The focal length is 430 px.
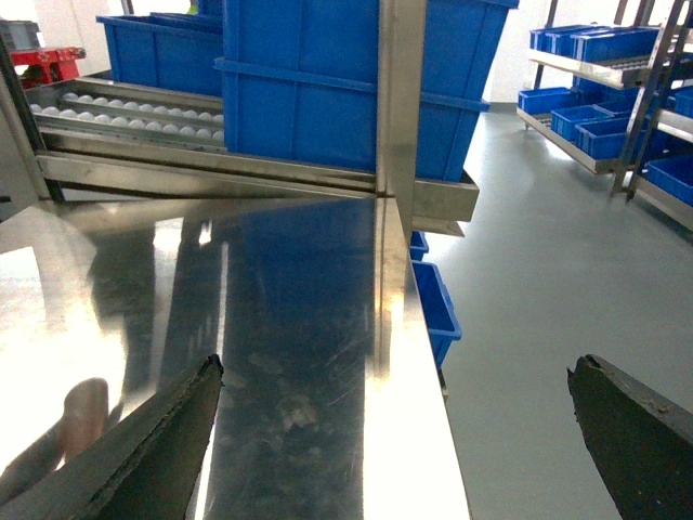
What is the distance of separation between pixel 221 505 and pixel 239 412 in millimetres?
78

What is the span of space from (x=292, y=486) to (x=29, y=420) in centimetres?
22.2

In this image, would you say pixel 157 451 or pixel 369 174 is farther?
pixel 369 174

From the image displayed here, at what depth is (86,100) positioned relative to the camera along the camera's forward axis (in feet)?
3.460

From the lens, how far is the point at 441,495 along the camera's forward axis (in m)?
0.290

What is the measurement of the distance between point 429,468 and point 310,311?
216 mm

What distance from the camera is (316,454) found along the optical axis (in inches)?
12.43

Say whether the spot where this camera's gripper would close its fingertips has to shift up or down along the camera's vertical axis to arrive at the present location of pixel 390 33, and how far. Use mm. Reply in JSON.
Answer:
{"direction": "up", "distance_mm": 368}

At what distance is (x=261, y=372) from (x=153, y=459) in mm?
324

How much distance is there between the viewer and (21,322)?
0.447 meters

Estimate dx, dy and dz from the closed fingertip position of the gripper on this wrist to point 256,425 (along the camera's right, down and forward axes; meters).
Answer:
(-0.085, 0.099, 0.238)

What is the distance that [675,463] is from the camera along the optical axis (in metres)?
0.069

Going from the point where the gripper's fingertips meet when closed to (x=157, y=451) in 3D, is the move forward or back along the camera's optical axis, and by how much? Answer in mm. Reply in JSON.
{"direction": "back", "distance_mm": 25}

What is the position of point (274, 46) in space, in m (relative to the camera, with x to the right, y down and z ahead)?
(-0.133, -0.378, 0.723)

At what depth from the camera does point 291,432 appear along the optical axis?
1.092 feet

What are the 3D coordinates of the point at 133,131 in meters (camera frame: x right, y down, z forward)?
(-0.470, -0.297, 0.920)

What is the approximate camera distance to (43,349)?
16.23 inches

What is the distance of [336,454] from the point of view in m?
0.316

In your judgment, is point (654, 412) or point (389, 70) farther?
point (389, 70)

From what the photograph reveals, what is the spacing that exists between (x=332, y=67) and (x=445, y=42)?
7.52 inches

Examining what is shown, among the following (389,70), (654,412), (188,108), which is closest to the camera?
(654,412)

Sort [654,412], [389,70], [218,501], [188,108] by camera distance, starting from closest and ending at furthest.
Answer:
1. [654,412]
2. [218,501]
3. [389,70]
4. [188,108]

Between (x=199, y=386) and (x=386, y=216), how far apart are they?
2.027ft

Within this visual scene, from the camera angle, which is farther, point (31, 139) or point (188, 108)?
point (188, 108)

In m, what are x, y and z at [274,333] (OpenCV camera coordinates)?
(-0.080, 0.064, 0.439)

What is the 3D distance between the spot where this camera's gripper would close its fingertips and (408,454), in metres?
0.245

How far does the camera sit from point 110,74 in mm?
1201
